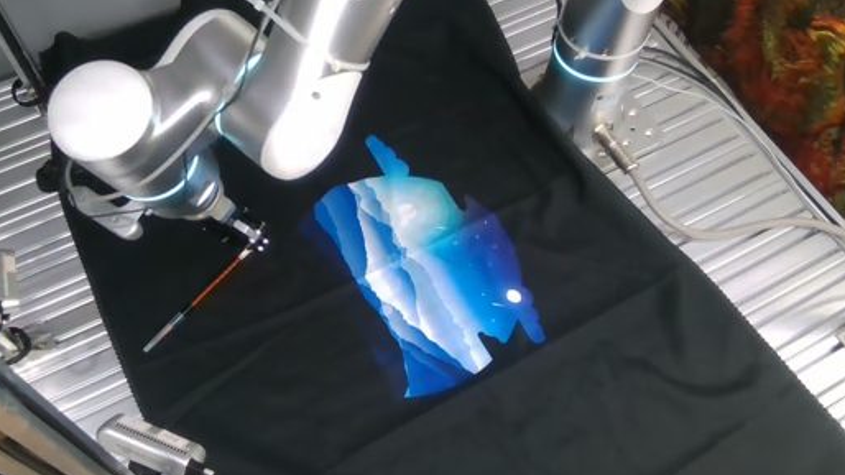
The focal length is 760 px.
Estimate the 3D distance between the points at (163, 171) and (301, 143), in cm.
15.1
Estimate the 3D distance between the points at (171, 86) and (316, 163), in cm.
14.7
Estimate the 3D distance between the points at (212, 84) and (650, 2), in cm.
58.8
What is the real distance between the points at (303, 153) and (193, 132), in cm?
10.7
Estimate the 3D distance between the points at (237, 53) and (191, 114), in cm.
6.9
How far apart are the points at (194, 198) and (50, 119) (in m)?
0.200
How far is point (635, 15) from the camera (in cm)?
97.7
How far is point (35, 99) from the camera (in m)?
0.636
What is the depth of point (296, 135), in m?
0.670
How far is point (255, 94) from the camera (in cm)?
67.2
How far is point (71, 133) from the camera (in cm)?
62.8
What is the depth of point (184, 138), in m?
0.705
